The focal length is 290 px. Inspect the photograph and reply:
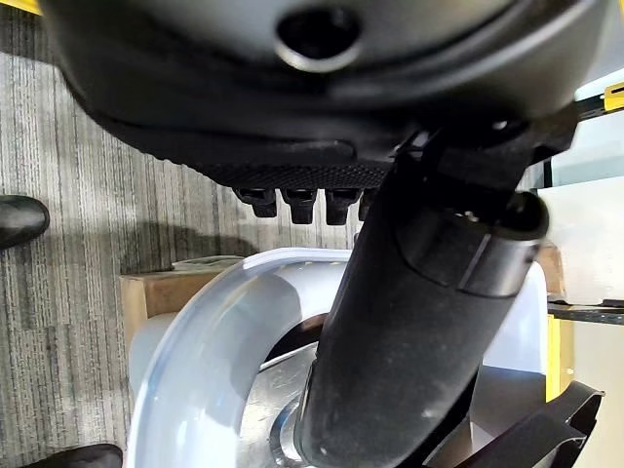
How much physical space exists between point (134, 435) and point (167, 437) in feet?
0.057

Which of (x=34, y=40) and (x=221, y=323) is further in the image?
(x=34, y=40)

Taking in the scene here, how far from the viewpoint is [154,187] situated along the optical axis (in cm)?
56.1

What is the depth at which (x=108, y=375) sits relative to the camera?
53.3 cm

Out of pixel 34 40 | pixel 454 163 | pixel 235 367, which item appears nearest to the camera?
pixel 454 163

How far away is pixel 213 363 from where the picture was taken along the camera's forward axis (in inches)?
5.90

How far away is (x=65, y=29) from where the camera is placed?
4.2cm

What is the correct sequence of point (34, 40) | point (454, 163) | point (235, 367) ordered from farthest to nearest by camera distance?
point (34, 40) > point (235, 367) > point (454, 163)

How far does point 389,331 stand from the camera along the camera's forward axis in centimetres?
6.7

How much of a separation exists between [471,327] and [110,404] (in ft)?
2.273

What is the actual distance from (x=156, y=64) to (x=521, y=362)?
1.363 ft

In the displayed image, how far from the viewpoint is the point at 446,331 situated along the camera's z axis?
6.4cm

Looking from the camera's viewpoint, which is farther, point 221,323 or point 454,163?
point 221,323

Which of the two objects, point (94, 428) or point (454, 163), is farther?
point (94, 428)

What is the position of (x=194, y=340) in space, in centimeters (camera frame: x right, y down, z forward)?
(-6.8, 4.8, 15.1)

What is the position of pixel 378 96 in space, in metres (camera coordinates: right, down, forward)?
(0.008, -0.025, 0.049)

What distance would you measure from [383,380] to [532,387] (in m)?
0.352

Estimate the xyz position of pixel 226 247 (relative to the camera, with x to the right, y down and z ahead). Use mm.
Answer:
(-220, 0, 645)

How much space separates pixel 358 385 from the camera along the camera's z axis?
0.247 ft

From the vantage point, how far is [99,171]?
1.683ft

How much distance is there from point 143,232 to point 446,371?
2.006 feet

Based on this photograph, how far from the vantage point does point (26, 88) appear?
0.447m

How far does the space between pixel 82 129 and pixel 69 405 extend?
470 mm
